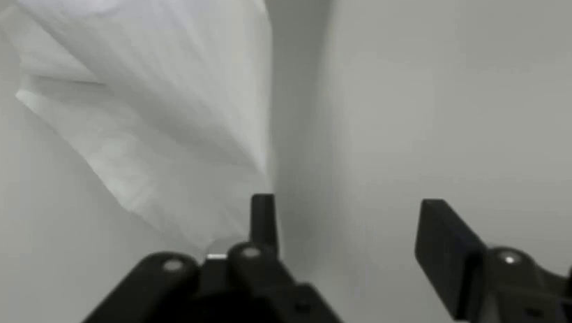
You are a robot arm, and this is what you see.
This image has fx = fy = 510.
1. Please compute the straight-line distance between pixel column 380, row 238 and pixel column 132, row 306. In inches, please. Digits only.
9.0
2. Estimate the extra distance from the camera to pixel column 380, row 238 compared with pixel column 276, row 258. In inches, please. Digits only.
7.4
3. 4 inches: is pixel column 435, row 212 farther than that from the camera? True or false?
true
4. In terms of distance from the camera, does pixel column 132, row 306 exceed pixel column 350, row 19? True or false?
false
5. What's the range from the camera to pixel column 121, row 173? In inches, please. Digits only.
11.5
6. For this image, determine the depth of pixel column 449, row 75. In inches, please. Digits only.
9.9
